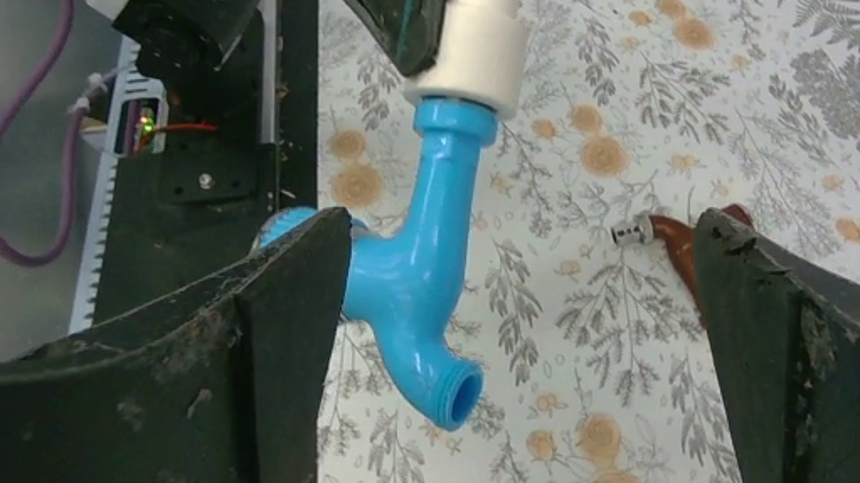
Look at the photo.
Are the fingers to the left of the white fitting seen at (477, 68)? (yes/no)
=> No.
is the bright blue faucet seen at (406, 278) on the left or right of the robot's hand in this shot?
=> Left.
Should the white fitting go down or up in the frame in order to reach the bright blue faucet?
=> Down.
